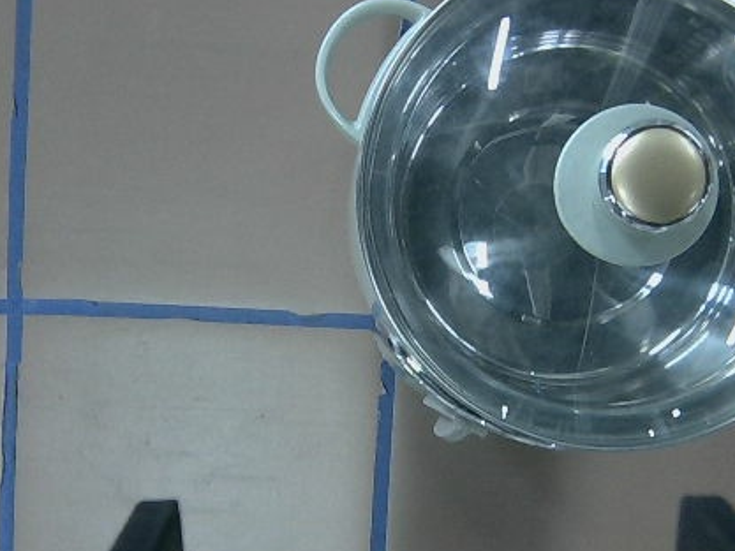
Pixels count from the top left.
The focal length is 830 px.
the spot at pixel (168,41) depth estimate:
21 inches
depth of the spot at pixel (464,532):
20 inches
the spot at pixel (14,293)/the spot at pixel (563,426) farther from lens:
the spot at pixel (14,293)
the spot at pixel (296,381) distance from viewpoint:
21 inches
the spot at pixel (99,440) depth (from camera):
21 inches
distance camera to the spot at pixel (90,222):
21 inches
